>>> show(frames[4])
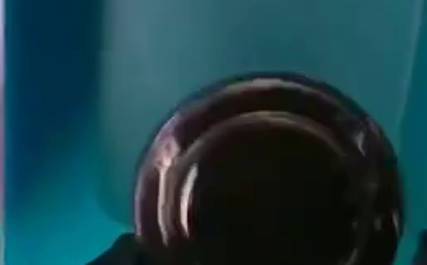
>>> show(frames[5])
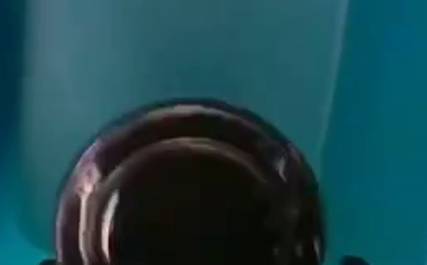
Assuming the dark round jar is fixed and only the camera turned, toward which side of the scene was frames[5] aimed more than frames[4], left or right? Right.
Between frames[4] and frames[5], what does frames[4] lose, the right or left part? Right.
